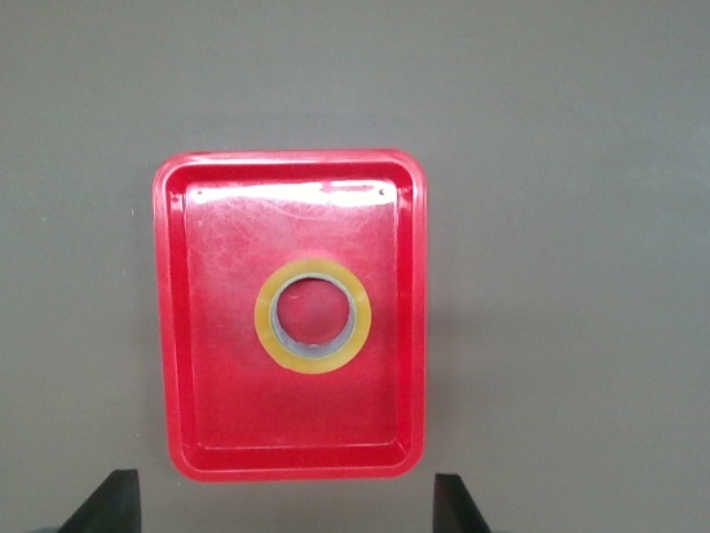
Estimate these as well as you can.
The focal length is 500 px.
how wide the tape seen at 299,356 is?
4.3 inches

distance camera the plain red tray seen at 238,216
20.2 inches

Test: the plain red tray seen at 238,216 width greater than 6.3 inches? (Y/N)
Y

